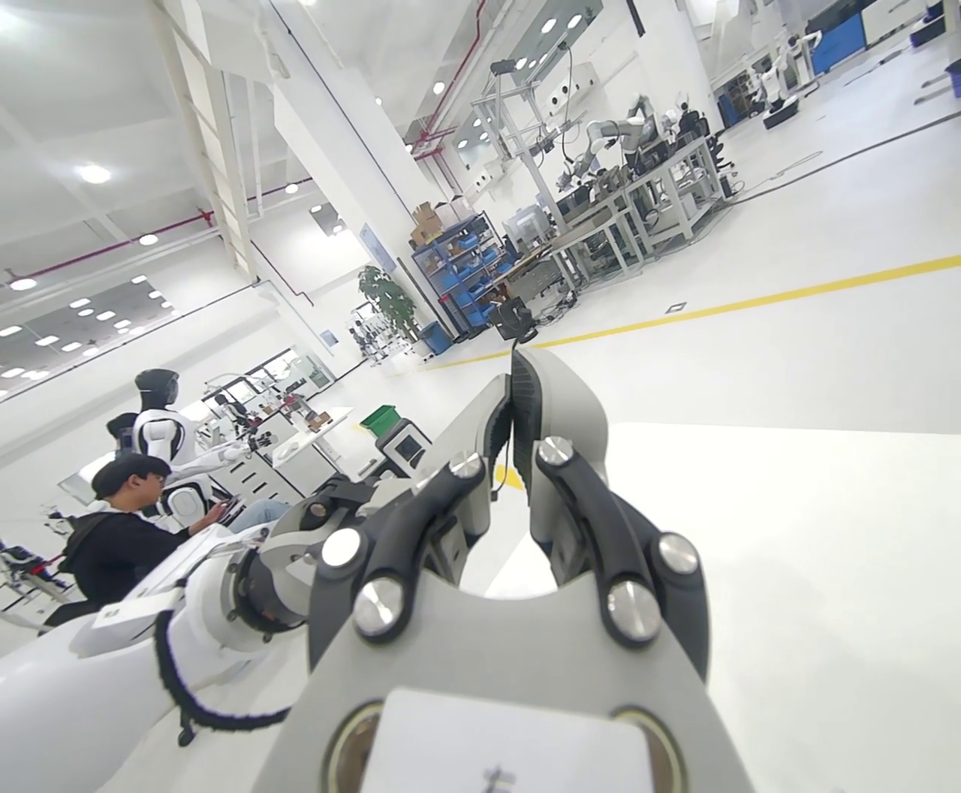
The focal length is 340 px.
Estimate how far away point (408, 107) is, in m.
5.709
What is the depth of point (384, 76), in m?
5.026
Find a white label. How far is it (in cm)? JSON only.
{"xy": [435, 742], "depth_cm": 4.5}
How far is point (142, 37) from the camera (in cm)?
335.1
